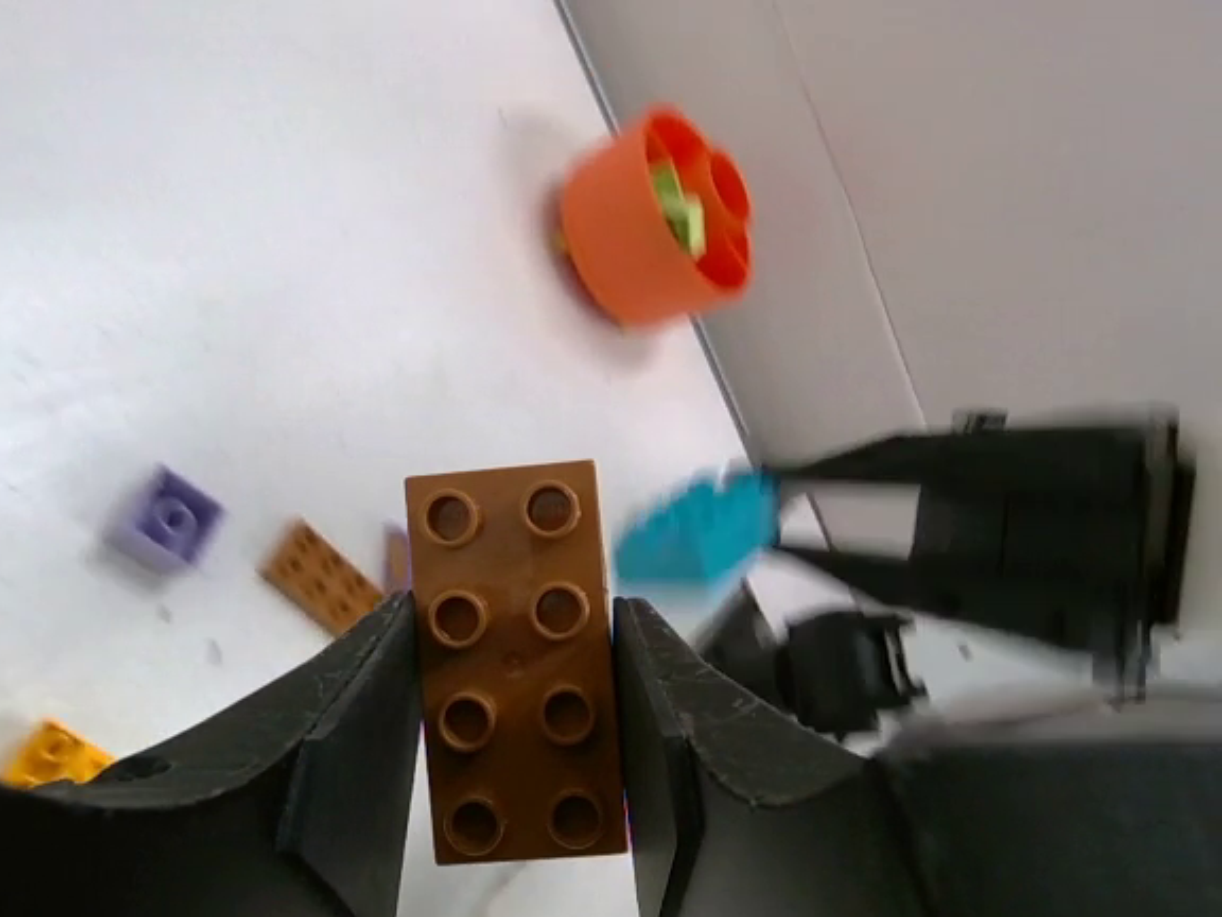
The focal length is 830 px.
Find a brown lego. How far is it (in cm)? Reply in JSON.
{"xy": [508, 552], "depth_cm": 13.9}
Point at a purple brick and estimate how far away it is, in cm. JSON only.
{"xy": [168, 525], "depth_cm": 33.3}
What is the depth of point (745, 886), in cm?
5.7
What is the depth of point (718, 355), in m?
0.849
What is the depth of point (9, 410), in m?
0.313
